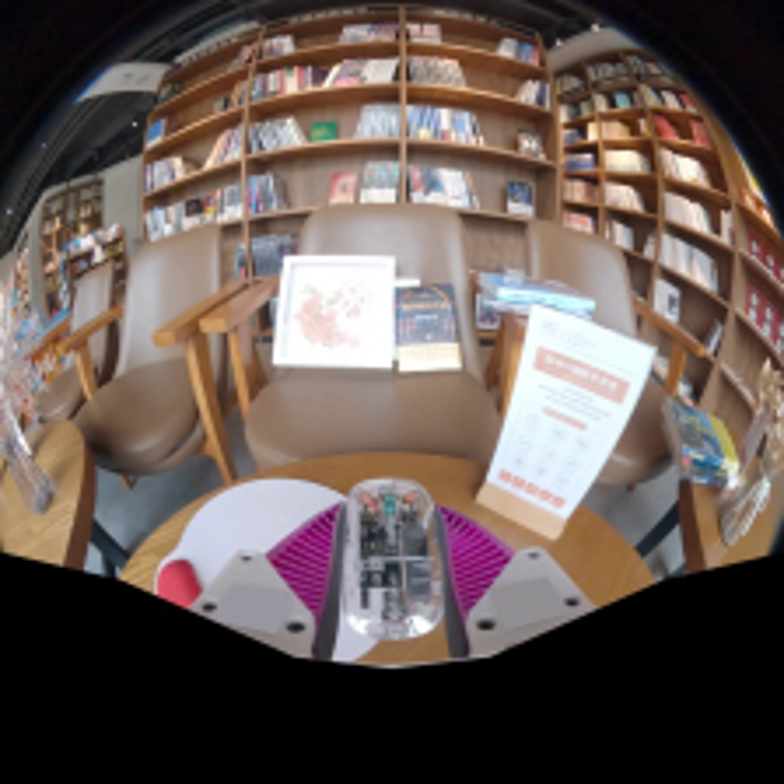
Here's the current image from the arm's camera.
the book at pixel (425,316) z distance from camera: 0.741 metres
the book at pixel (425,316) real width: 0.148 metres
